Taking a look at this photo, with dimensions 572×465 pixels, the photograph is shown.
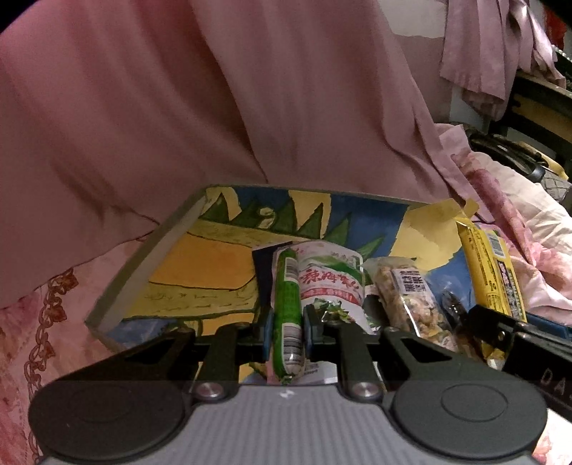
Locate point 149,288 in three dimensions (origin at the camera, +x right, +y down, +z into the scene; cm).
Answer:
(-14.4, 4.1, 24.6)

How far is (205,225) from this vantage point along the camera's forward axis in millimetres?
330

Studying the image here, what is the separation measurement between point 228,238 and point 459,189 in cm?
34.7

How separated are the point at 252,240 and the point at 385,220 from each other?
163 mm

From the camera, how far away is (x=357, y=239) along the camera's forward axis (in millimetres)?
299

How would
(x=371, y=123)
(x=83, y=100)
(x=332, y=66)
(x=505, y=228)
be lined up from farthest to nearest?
(x=371, y=123) → (x=332, y=66) → (x=505, y=228) → (x=83, y=100)

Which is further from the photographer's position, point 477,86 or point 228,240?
point 477,86

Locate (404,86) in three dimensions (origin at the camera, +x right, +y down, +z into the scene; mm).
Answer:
(175, -245, 318)

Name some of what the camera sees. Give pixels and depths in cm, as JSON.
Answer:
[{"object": "white seaweed packet", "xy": [330, 283], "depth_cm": 21.1}, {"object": "green sausage stick", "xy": [286, 308], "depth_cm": 13.9}, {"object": "nut bar", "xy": [407, 297], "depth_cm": 19.0}, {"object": "painted tray", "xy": [150, 261], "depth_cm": 26.0}]

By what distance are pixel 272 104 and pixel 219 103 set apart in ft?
0.258

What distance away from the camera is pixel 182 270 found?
269 mm

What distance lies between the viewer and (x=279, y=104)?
35.4cm

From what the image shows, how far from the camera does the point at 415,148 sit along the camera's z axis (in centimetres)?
38.0

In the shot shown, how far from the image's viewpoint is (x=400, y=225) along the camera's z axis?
307 mm

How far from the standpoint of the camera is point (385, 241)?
0.295m

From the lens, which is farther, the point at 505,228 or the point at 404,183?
the point at 404,183

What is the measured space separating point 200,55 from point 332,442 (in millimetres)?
413

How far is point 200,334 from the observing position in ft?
0.685
